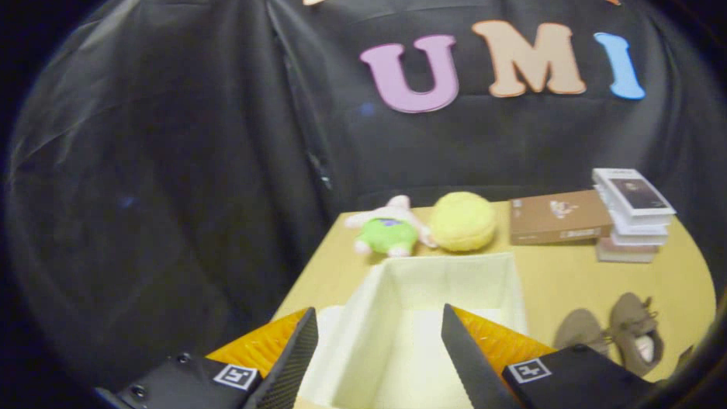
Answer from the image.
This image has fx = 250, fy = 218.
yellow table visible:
YES
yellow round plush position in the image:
(463, 220)
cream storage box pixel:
(500, 285)
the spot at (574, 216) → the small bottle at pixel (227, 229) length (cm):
can't see any small bottle
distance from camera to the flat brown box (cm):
48.2
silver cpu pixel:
can't see any silver cpu
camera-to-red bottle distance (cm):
not in the image
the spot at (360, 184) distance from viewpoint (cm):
108.4
